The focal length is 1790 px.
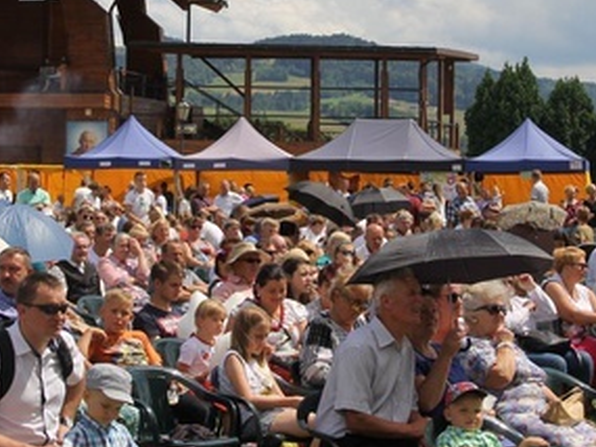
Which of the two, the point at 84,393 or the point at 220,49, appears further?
the point at 220,49

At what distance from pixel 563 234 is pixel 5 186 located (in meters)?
9.79

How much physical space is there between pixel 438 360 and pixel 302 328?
349 centimetres

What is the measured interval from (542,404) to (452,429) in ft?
3.37

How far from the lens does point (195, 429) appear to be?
966cm

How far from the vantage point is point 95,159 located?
3190cm

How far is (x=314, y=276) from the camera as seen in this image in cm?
1297

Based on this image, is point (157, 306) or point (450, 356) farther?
point (157, 306)

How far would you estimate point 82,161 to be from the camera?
105 feet

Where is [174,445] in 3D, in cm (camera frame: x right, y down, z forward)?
(-63, 113, 919)

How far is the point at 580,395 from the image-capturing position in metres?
9.34

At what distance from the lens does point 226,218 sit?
24233mm

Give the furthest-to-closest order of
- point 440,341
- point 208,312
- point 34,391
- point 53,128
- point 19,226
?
point 53,128, point 19,226, point 208,312, point 440,341, point 34,391

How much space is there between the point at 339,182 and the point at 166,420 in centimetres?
2366

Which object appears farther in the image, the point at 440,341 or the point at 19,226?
the point at 19,226

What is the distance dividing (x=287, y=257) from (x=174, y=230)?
285 inches

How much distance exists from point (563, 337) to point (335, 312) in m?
3.31

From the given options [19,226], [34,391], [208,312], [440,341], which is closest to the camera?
[34,391]

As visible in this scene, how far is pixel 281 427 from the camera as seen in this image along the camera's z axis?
9.62m

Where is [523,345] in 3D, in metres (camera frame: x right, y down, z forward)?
(1.58, 0.85, 12.60)

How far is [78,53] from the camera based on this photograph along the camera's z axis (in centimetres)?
4627

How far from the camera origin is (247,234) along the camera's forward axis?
21320 millimetres

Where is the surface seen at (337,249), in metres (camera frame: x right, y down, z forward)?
(0.33, 0.22, 14.85)
